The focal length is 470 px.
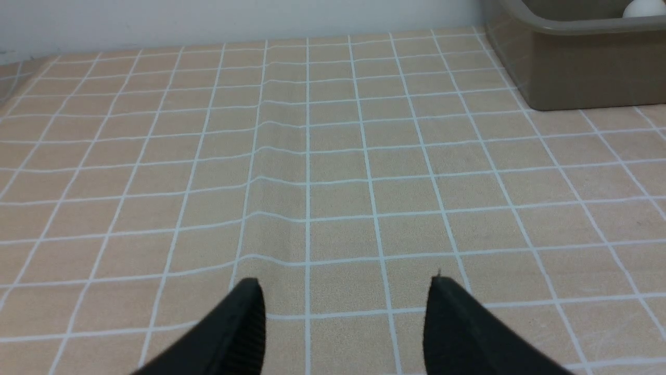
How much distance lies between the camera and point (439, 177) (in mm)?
357

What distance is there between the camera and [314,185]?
1.170 feet

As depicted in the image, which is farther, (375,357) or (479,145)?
(479,145)

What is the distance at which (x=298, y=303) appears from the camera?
0.278 meters

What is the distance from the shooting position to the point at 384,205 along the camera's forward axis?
0.337 meters

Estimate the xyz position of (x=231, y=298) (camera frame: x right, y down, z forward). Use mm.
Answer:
(-22, 23, 101)

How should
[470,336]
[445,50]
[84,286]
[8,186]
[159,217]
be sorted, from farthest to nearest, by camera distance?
1. [445,50]
2. [8,186]
3. [159,217]
4. [84,286]
5. [470,336]

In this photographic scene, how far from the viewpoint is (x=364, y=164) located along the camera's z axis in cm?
37.2

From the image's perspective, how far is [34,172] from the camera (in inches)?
14.93

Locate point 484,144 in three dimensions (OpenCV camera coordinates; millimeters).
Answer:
(122, -41, 385)

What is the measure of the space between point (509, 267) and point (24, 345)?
28.7cm

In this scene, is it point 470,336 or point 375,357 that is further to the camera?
point 375,357

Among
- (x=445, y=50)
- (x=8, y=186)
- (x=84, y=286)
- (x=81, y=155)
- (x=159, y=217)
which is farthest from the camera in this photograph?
(x=445, y=50)

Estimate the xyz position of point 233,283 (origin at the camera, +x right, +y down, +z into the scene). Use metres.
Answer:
(-0.062, 0.055, 0.288)

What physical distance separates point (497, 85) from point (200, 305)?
0.338m

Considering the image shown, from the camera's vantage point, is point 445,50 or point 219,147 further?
point 445,50

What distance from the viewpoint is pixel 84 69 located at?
1.678ft

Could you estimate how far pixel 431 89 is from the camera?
45.2 centimetres

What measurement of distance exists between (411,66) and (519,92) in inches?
4.34

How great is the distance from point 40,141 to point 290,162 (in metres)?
0.224

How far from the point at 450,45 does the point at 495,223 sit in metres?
0.270

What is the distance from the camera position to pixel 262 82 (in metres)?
0.475

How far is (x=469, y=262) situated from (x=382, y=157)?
11.9 cm
